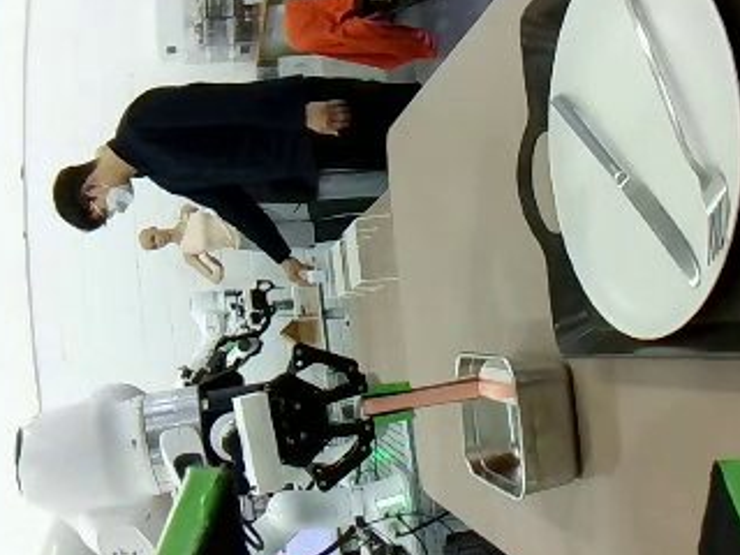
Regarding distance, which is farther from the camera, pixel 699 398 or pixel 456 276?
pixel 456 276

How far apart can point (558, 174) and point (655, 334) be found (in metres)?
0.18

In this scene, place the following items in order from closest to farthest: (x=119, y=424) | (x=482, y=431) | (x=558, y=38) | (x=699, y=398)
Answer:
(x=699, y=398)
(x=558, y=38)
(x=119, y=424)
(x=482, y=431)

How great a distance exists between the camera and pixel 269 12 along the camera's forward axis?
4431 mm

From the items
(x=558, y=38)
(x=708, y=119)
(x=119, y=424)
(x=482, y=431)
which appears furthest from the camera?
(x=482, y=431)

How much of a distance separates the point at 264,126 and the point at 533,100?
1792 mm

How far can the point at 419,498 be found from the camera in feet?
7.26

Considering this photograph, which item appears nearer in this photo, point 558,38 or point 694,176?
point 694,176

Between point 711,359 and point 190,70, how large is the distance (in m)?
4.43

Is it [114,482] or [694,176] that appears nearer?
[694,176]

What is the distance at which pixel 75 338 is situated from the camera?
14.122ft

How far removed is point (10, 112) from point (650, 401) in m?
4.41

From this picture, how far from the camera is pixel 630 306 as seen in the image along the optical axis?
538mm

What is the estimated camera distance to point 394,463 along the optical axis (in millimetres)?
2424

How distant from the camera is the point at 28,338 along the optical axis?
4.22 meters

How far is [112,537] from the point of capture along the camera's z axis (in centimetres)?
66.0

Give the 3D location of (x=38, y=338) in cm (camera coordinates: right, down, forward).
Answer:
(-178.5, 32.7, 424.4)

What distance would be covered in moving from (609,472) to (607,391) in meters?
0.07

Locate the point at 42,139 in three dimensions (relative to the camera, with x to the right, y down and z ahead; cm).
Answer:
(-180.7, -73.4, 431.3)

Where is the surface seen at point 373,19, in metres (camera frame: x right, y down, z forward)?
(-0.003, -1.322, 4.168)

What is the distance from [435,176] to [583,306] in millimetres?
464

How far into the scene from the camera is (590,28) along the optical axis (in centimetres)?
56.5

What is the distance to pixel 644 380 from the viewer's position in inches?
22.60
